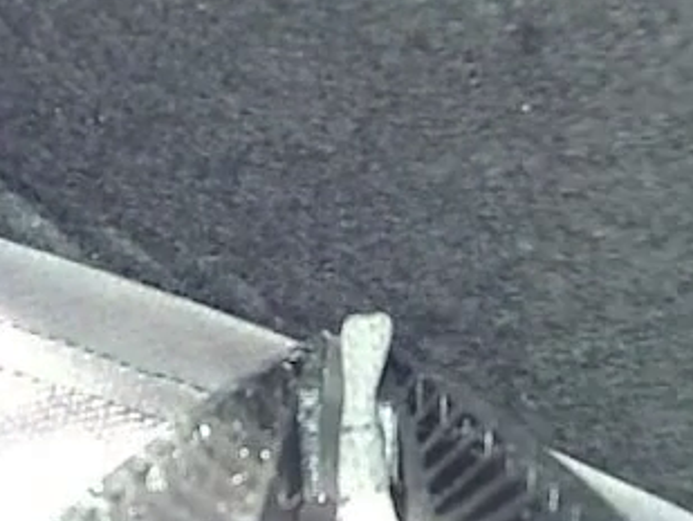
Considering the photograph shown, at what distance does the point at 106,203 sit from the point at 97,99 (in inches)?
0.67

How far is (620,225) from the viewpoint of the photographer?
160mm

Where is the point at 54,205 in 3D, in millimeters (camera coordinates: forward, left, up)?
(171, 48, 9)

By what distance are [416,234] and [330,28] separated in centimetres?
3.6

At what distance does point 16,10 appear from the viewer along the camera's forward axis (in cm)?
16.9

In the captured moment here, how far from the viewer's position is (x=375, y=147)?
164mm

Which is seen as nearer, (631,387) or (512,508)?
(512,508)

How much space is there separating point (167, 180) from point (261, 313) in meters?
0.027

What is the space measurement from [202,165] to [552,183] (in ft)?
0.187

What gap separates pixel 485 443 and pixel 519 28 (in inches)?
2.84

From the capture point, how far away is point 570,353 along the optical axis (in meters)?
0.164

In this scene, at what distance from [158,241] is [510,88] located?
0.207ft

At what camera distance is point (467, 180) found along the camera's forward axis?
162 millimetres

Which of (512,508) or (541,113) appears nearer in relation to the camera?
(512,508)

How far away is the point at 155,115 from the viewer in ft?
0.551

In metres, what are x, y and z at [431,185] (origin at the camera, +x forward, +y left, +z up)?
(0.163, -0.014, 0.012)

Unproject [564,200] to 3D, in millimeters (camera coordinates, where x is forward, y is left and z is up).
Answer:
(160, -35, 9)

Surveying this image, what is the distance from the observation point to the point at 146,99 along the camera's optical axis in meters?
0.168

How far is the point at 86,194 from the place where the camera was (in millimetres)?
171

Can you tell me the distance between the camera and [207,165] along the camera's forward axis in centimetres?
16.8
